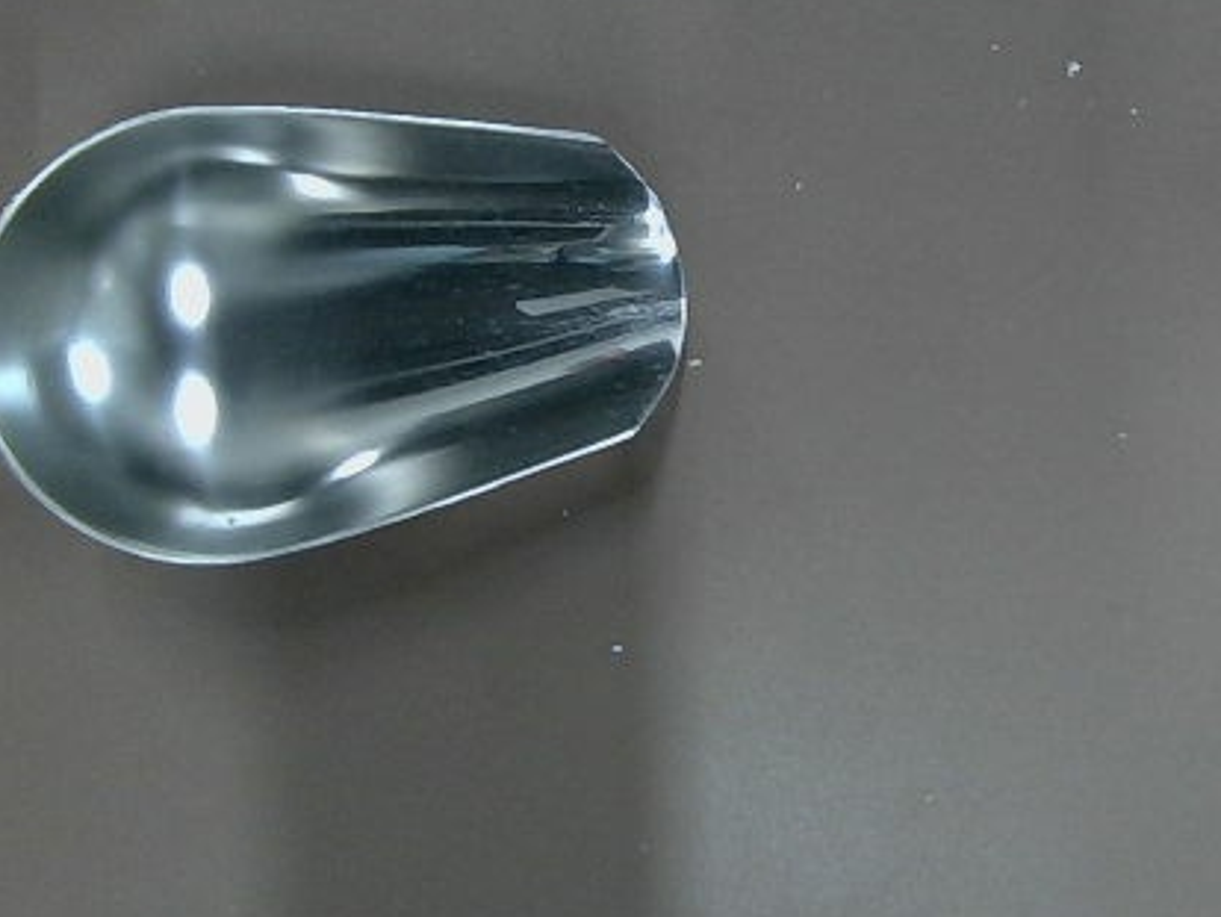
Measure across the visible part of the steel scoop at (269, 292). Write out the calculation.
Real span ≈ 9.7 cm
Opposite edges: (269, 107), (269, 555)
Span in the image = 555 − 107 = 448 px
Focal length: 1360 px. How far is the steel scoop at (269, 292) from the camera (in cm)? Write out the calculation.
Depth = focal length × real span / span in the image = 1360 × 9.7 / 448 = 29.4 cm
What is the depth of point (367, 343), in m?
0.311
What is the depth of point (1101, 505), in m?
0.325
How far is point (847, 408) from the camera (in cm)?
32.6
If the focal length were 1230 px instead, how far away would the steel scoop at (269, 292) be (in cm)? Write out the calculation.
Depth = focal length × real span / span in the image = 1230 × 9.7 / 448 = 26.6 cm
